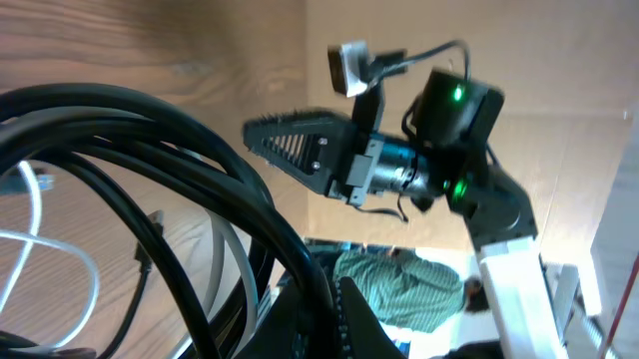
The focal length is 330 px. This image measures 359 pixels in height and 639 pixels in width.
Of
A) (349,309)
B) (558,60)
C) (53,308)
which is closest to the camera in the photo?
(349,309)

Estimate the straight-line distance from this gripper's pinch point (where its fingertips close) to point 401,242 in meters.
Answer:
0.93

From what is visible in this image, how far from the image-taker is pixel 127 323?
338 mm

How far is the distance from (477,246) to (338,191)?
0.15 m

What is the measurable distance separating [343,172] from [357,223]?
2.458ft

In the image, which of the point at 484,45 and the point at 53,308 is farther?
the point at 484,45

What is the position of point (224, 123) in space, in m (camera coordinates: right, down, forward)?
(-0.148, -0.087, 0.493)

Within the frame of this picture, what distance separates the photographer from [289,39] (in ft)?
2.40

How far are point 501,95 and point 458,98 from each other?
0.130ft

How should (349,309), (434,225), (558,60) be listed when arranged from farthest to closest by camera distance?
(434,225)
(558,60)
(349,309)

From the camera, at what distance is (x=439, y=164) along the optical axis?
302mm

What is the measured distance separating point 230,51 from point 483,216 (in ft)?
1.37

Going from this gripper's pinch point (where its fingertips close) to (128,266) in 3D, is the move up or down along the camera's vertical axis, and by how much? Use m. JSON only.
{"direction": "down", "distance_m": 0.056}

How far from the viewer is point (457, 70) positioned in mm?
798

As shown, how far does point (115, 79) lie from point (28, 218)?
139 millimetres

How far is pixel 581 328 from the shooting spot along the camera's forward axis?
3.09 meters

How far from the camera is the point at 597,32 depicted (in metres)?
0.71

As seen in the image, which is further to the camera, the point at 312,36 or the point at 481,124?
the point at 312,36

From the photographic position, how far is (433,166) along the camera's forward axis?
30.0 cm

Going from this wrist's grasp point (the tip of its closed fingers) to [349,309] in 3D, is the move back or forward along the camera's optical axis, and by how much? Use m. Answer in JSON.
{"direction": "back", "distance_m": 0.024}

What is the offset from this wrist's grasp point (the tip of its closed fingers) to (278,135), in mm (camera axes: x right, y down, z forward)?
(-34, -69, 161)

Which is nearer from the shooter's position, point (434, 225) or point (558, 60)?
point (558, 60)

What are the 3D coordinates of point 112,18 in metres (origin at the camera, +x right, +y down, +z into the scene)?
(-0.190, -0.146, 0.290)

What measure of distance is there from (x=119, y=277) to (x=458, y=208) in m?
0.34

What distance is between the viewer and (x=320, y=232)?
1.03m

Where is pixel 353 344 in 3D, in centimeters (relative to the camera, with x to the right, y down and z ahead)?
(0.6, 3.0, 5.9)

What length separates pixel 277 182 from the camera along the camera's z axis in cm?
73.6
